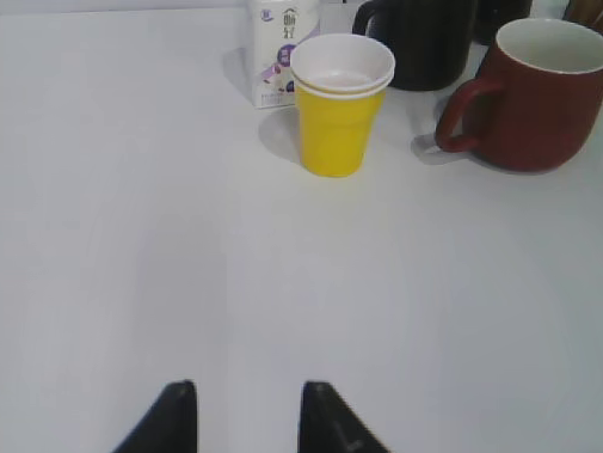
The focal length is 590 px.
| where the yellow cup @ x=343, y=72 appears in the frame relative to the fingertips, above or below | above |
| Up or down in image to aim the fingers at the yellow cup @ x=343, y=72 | up |
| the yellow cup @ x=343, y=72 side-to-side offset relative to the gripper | 0.077 m right |
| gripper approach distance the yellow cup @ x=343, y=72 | 0.359 m |
